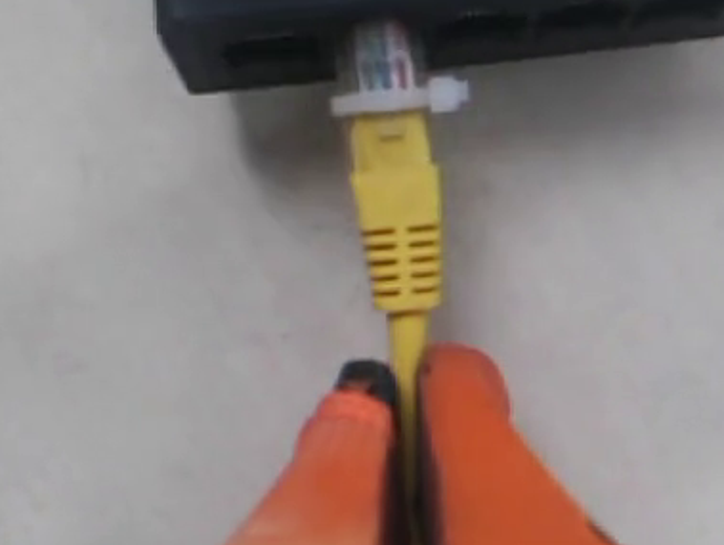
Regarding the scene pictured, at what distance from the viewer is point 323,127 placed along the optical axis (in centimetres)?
15.0

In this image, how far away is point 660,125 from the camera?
0.499 ft

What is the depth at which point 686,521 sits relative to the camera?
157 mm

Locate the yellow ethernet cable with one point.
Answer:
[398, 236]

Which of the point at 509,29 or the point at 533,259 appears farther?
the point at 533,259

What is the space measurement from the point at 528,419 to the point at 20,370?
3.17 inches

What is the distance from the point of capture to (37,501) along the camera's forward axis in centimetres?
15.4

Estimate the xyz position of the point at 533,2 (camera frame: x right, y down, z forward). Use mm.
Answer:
(22, -35, 119)

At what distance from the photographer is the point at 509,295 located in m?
0.153

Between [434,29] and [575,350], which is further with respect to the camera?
[575,350]

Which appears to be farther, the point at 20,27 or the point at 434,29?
the point at 20,27

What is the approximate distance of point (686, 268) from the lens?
154 mm

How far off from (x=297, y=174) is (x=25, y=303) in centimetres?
4.6

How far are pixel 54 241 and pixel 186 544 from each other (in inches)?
2.03

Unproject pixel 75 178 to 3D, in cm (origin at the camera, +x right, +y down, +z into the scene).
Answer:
(-4.5, -1.5, 15.0)

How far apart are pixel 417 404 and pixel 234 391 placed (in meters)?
0.056

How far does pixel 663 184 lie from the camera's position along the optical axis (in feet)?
0.501

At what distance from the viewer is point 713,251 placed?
0.504 ft
